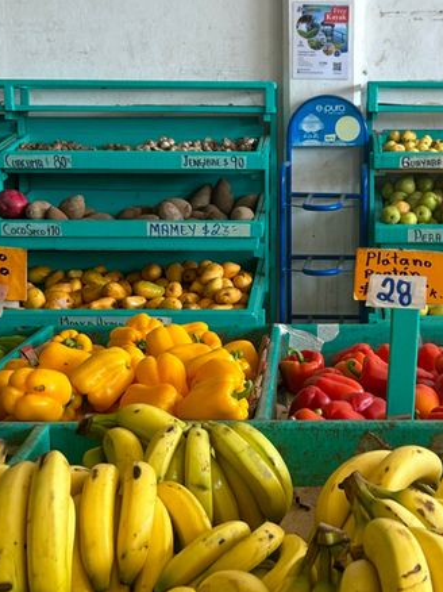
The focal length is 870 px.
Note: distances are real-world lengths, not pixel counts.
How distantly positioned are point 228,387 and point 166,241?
99.4 inches

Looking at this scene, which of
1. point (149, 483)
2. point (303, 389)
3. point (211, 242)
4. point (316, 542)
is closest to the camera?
point (316, 542)

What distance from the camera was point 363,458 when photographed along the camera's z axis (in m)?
1.73

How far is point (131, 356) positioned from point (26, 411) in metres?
0.50

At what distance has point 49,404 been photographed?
7.71ft

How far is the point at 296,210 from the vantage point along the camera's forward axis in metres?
5.59

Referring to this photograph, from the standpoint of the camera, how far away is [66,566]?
1.43 meters

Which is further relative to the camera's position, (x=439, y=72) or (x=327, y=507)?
(x=439, y=72)

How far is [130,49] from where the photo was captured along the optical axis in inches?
221

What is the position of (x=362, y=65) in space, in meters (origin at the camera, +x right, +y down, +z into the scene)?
(0.91, -1.48, 5.44)

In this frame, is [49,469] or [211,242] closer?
[49,469]

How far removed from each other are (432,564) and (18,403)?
1398mm

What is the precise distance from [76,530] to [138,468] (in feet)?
0.48

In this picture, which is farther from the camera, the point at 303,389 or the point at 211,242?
the point at 211,242

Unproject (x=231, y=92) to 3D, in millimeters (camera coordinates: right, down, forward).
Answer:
(69, -1319, 5573)

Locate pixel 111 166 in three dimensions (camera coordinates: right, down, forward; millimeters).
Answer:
(-619, -737, 4975)

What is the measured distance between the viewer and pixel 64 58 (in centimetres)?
566

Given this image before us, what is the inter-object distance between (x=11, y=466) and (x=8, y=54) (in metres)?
4.62

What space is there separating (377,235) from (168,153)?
1.27 m

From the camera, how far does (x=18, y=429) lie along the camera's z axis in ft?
7.01

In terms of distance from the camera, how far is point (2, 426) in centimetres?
214

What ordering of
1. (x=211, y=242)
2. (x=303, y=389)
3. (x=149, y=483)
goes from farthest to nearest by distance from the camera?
(x=211, y=242), (x=303, y=389), (x=149, y=483)

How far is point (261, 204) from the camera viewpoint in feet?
16.9
